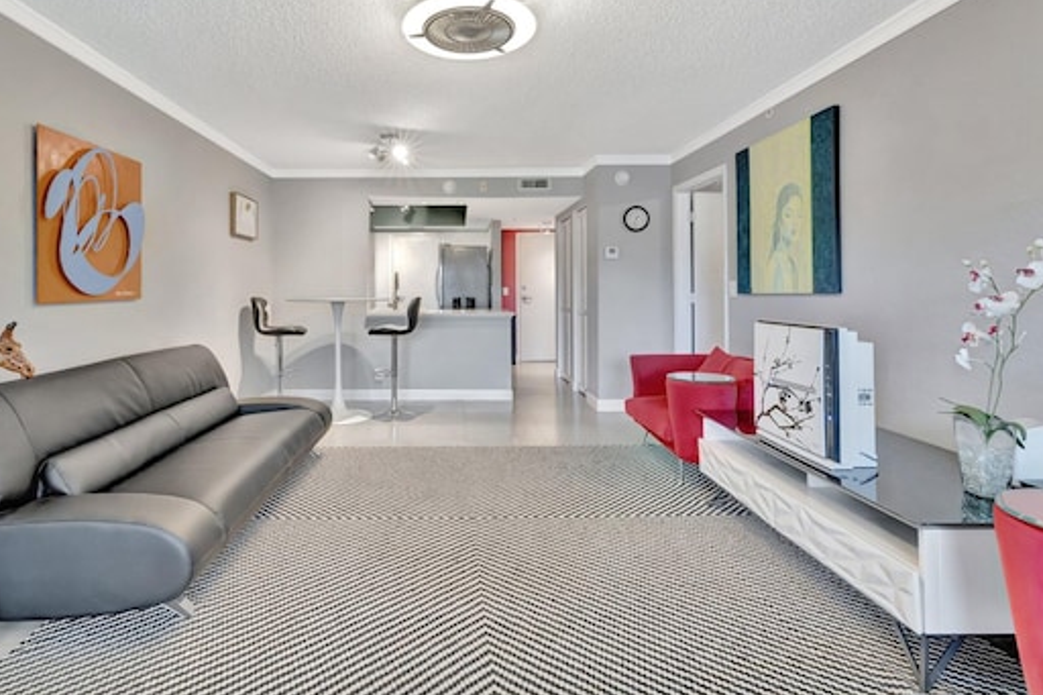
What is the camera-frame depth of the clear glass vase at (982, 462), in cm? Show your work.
Edge pixels: (973, 423), (973, 496)
Actual size across the line of sight: about 23.2 cm
Size in the image = 496 - 423 = 73 px
Focal length: about 520 px
Depth = focal length * actual size / size in the image = 520 * 23.2 / 73 = 165.3 cm
